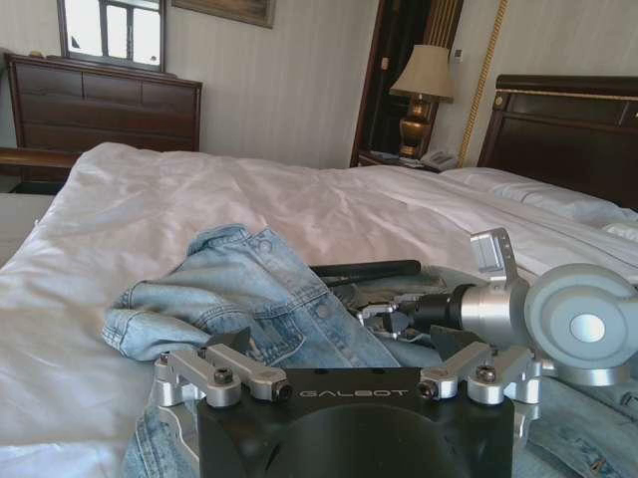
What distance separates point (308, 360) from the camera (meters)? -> 0.46
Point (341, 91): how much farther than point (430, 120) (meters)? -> 0.95
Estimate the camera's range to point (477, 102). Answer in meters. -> 2.36
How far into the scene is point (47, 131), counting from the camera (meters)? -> 2.46
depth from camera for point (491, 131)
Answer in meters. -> 2.22
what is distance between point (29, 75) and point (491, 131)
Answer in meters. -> 2.72
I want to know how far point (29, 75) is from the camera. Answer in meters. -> 2.32
